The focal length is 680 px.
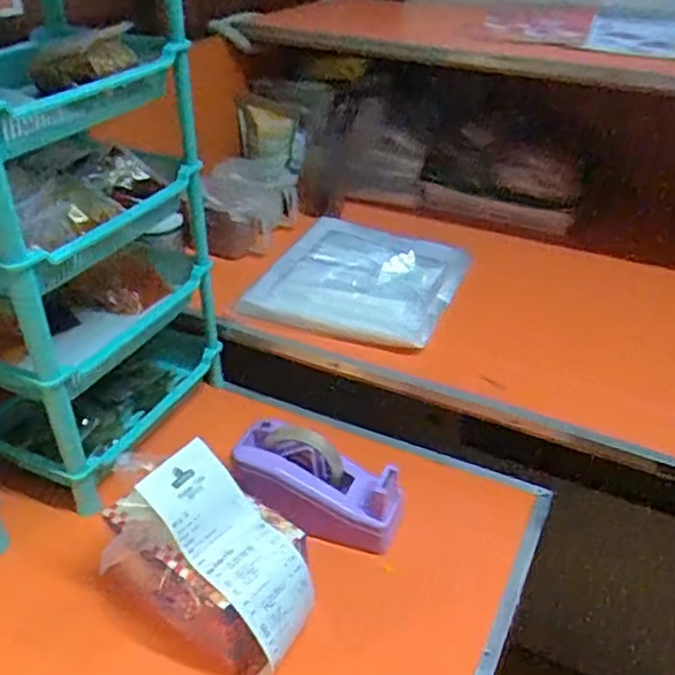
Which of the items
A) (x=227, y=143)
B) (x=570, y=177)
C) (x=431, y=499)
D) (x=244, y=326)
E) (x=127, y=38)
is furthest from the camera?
(x=227, y=143)

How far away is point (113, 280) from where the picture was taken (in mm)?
867

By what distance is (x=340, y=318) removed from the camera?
0.944m

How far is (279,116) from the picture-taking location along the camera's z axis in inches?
47.65

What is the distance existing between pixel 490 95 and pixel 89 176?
646 millimetres

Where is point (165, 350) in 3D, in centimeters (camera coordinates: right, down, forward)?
(-25.5, 2.0, 99.8)

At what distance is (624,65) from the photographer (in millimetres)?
941

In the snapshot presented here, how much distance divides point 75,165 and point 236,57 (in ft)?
1.764

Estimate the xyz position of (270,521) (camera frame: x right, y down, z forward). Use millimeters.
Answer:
(-65, 178, 646)

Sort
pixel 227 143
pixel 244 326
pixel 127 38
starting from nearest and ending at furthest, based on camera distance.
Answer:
pixel 127 38 → pixel 244 326 → pixel 227 143

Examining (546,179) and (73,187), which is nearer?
(73,187)

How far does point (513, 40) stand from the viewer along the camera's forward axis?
3.321 feet

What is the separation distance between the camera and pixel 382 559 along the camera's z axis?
29.56 inches

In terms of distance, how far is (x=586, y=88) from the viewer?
97.4 centimetres

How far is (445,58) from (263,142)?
0.380 metres

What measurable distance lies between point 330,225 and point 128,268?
369 millimetres

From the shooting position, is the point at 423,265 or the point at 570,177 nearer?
the point at 423,265

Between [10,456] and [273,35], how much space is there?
0.750 m

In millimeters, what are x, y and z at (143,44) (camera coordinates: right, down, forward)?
(-210, -316, 740)

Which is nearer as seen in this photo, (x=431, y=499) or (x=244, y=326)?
(x=431, y=499)

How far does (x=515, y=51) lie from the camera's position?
39.49 inches

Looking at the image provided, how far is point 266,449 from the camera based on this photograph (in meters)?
0.755

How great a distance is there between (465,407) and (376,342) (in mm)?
155
